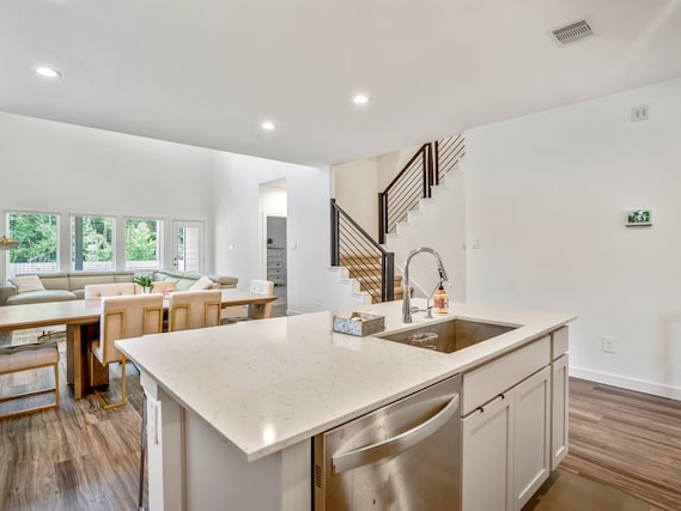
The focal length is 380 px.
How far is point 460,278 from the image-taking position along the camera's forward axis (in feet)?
17.2

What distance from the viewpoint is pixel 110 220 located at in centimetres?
787

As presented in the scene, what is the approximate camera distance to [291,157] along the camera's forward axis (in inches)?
207

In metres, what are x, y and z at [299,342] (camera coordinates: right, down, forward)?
(-0.16, 0.35, 1.50)

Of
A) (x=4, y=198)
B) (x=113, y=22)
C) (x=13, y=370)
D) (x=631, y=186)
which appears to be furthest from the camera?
(x=4, y=198)

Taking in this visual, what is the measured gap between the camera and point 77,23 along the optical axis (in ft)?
6.86

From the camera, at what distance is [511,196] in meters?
3.79

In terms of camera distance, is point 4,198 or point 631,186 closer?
point 631,186

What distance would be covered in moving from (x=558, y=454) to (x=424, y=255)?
3935 millimetres

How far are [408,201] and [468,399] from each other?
5.61 metres

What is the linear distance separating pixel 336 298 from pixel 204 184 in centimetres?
526

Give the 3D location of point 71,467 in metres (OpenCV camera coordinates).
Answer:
(-1.52, 1.19, 2.09)

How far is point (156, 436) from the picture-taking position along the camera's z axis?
121cm

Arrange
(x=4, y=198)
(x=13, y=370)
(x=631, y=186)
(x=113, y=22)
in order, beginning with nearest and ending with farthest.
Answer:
(x=113, y=22)
(x=13, y=370)
(x=631, y=186)
(x=4, y=198)

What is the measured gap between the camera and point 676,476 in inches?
80.4

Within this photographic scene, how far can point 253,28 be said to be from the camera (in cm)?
217

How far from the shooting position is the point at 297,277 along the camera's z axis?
6.35m

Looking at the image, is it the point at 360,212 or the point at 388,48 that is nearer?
the point at 388,48

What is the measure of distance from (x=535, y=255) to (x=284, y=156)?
337 cm

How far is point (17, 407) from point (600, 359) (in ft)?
15.7

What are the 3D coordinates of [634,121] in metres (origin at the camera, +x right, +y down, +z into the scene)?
(2.37, -1.08, 3.08)

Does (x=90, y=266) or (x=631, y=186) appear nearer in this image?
(x=631, y=186)

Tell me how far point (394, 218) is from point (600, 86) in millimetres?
4126
